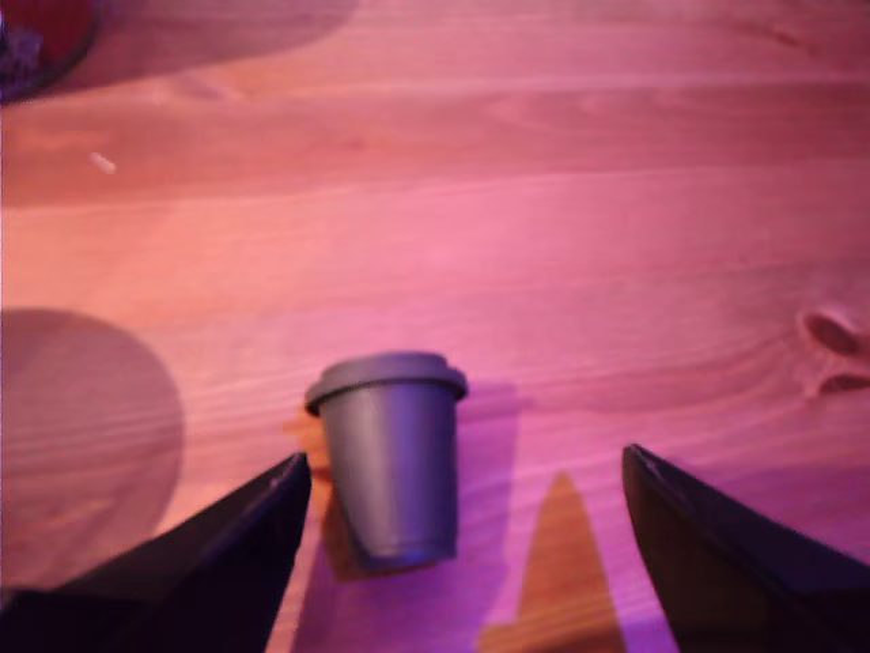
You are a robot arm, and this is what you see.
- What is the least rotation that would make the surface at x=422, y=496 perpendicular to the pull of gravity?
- 34 deg
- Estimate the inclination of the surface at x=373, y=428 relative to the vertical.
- 73 deg
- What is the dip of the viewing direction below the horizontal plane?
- 55 deg
